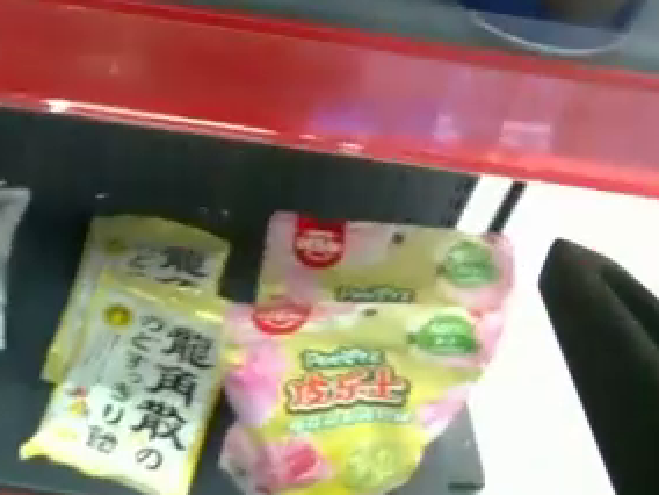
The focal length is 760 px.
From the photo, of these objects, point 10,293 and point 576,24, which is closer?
point 576,24

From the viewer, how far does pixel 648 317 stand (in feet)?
0.386

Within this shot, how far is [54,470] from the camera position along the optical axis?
549 millimetres

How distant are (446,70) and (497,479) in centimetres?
103.2

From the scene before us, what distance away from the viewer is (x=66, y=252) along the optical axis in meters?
0.697

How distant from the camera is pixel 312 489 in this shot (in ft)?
1.828

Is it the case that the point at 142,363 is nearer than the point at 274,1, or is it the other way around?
the point at 274,1

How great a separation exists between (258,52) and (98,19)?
5.2 cm

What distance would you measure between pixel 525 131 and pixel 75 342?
0.451 metres

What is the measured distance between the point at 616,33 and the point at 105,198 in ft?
1.769

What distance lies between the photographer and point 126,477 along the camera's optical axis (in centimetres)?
54.8

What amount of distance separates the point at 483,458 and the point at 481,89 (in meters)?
1.023

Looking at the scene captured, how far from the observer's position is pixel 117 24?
23.8cm

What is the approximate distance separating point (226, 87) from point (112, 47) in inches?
1.52

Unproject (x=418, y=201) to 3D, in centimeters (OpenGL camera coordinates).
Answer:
(7.8, 4.1, -72.9)

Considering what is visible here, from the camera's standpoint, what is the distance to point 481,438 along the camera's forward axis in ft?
4.002

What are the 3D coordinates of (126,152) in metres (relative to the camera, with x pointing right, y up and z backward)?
(-0.182, 0.085, -0.670)

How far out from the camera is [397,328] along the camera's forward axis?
0.481 metres

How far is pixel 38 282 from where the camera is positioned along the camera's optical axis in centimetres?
66.2

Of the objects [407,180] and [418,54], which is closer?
[418,54]

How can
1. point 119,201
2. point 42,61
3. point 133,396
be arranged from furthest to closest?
1. point 119,201
2. point 133,396
3. point 42,61

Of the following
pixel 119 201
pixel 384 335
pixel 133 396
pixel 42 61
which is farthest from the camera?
pixel 119 201

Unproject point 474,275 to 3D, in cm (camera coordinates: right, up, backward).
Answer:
(9.3, -2.0, -53.1)
